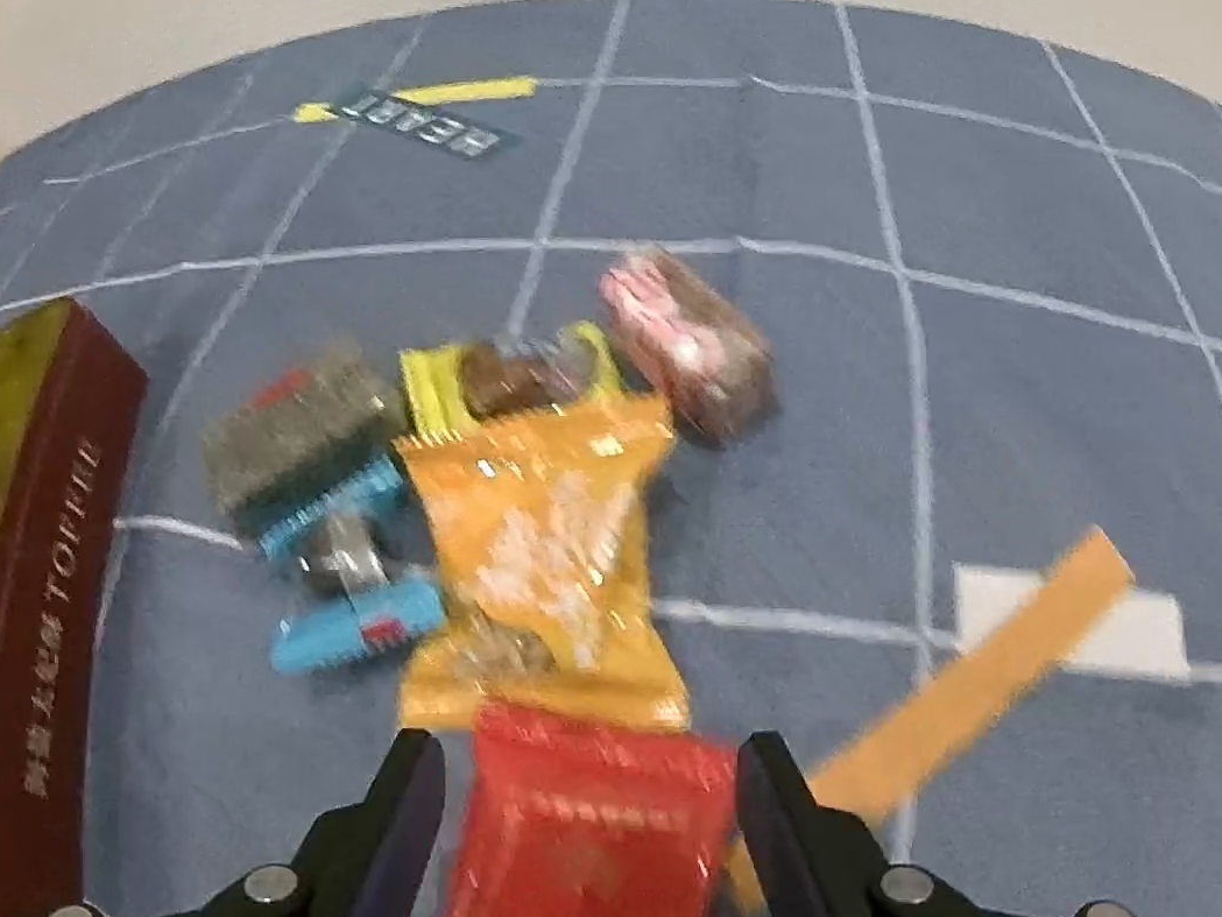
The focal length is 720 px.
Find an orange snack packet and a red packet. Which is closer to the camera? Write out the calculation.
Orange snack packet: pixel (538, 499), depth: about 16.6 cm
Red packet: pixel (590, 851), depth: about 13.9 cm
Compare the depths: 13.9 < 16.6
Closer: red packet
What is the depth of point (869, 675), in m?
0.16
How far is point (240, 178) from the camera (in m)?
0.30
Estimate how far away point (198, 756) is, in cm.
17.2
